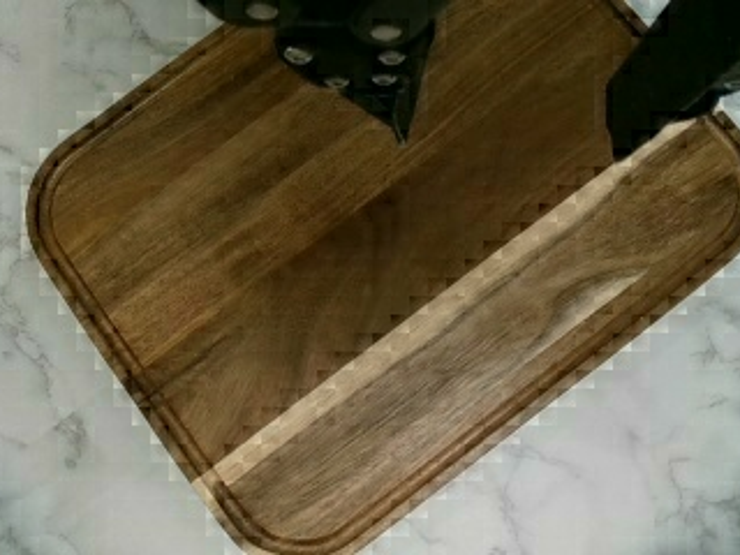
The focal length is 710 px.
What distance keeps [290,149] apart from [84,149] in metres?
0.133

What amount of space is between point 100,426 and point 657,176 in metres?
0.373

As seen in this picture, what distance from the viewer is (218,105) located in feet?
1.489

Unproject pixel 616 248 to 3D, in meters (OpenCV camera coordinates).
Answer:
(0.148, -0.017, 0.429)

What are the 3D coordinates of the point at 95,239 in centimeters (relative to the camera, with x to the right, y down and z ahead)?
(-17.1, -2.4, 44.7)

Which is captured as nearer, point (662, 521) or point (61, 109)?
point (662, 521)

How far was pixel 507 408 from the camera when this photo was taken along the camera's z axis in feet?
1.393

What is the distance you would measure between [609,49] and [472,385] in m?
0.225

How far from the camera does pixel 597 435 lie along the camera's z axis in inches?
16.82

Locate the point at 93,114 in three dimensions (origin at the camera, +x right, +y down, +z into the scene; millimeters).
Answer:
(-179, -106, 464)

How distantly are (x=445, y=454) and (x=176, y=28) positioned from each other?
32.1 centimetres

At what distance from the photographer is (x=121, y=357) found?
1.435ft

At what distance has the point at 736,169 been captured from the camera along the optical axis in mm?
435

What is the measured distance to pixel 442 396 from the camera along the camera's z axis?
42.4cm

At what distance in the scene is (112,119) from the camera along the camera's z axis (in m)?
0.461

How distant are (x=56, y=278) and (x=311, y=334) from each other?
16.5cm

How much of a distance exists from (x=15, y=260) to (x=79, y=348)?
71 millimetres

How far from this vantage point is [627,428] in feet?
1.402

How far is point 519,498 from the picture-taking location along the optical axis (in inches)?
16.72
